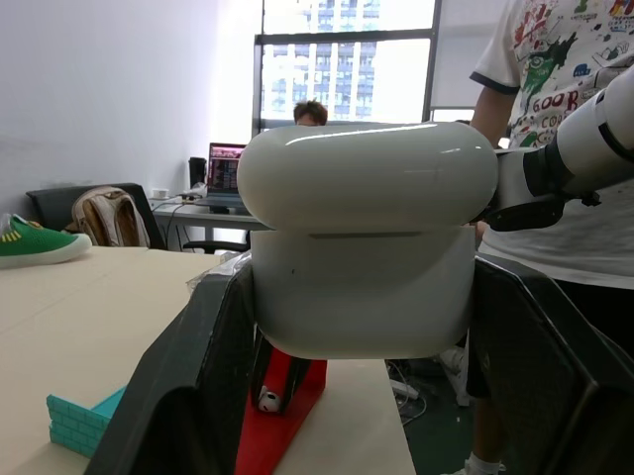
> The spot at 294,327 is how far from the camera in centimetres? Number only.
8.9
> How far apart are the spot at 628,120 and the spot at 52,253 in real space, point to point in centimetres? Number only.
76.3
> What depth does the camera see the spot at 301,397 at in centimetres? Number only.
32.4
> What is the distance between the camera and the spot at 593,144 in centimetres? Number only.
27.2
